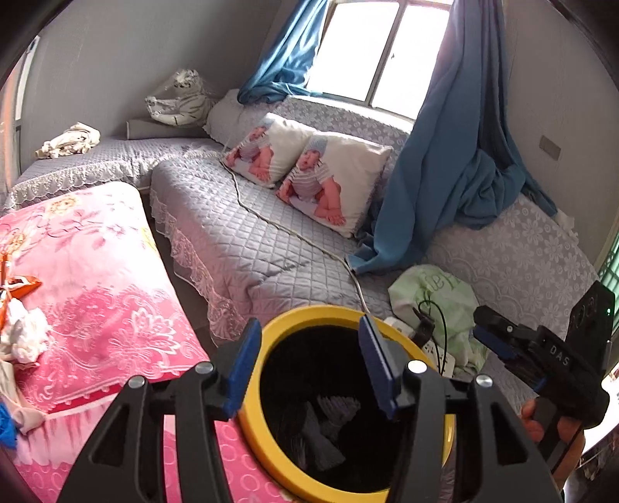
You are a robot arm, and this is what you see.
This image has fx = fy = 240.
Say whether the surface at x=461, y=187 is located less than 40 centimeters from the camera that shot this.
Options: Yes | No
No
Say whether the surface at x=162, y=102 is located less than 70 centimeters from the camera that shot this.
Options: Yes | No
No
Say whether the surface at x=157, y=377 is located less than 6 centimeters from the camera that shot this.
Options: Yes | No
No
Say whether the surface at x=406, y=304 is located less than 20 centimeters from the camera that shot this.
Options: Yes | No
No
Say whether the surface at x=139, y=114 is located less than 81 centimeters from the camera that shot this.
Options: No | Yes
No
